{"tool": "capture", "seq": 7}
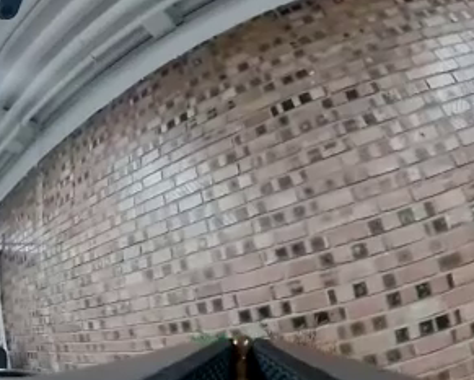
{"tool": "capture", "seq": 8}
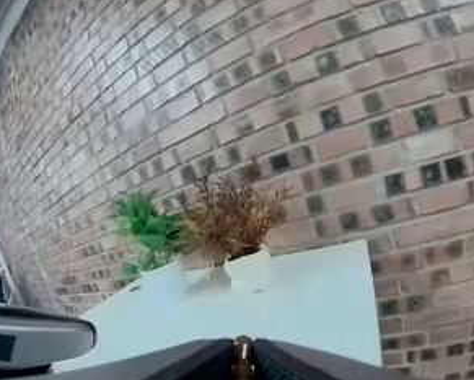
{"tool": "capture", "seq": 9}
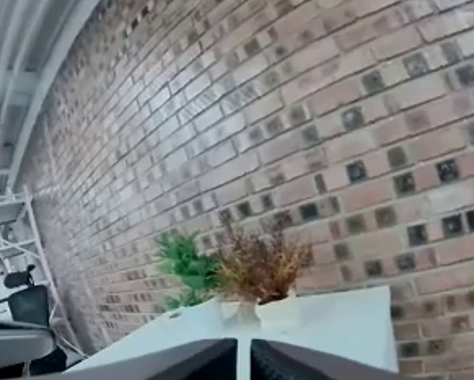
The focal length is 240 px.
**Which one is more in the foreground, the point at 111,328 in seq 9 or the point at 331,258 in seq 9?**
the point at 331,258 in seq 9

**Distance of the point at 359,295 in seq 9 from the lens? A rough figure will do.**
20 inches

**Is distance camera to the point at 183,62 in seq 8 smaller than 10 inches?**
no

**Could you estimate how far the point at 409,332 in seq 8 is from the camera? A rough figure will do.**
19 inches

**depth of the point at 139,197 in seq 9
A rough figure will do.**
40 inches

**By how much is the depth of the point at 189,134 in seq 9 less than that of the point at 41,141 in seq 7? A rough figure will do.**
36 inches

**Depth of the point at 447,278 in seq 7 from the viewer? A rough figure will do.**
23 inches

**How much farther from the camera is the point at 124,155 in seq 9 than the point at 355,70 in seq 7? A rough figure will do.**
7 inches

